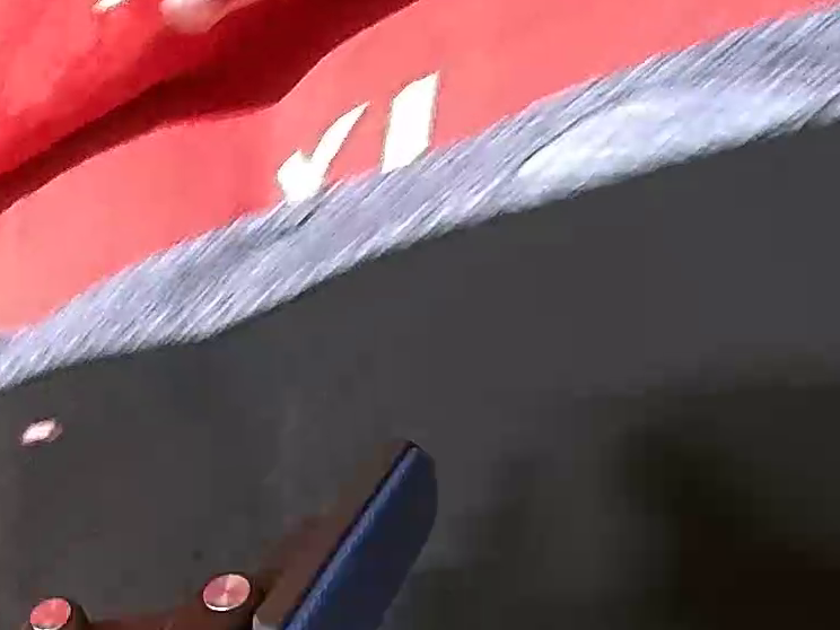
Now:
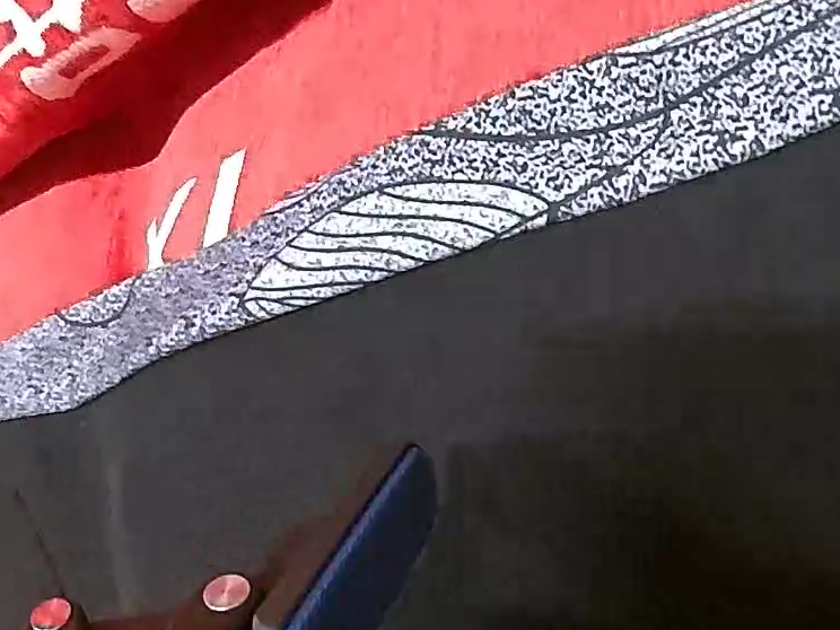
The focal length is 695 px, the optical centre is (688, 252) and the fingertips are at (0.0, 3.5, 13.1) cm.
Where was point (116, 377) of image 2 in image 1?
[290, 293]
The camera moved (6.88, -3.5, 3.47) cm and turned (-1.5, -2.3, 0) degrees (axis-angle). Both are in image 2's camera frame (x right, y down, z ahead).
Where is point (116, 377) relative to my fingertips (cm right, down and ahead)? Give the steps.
Same point in image 1: (290, 293)
Lens distortion: too large to triangulate
Depth ≈ 15.9 cm
Right of the camera ≈ -17.7 cm
Down from the camera ≈ 3.9 cm
Offset = (right, down, depth) - fingertips = (-17.7, 3.9, 15.9) - (0.0, 3.5, 13.1) = (-17.7, 0.4, 2.8) cm
Between the fingers? no
